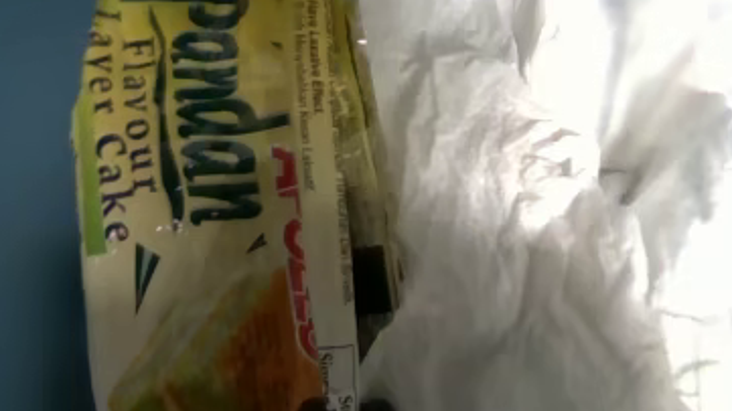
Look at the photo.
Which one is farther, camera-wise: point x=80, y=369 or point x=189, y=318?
point x=80, y=369
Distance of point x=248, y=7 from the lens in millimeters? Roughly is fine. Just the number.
95
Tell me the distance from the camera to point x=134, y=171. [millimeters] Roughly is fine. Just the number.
93
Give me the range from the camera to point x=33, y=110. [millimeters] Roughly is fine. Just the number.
124
